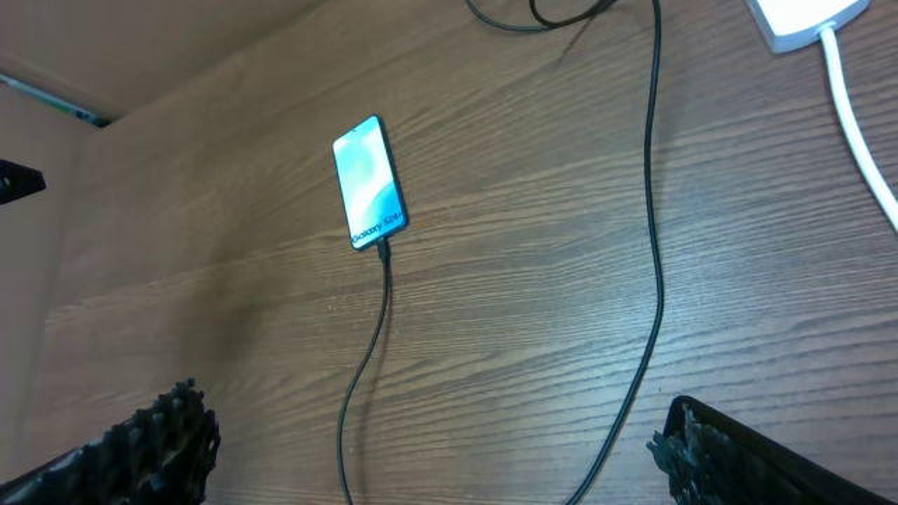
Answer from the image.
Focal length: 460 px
how to center the jaws on the charger at (796, 21)? left or right, up or down, how much
(in centimetres)
Answer: right by 26.0, then up by 8.7
What is the forward (approach-axis) distance from the jaw tips to the charger at (796, 21)? (in centimetres) Just the number.
Answer: 30.8
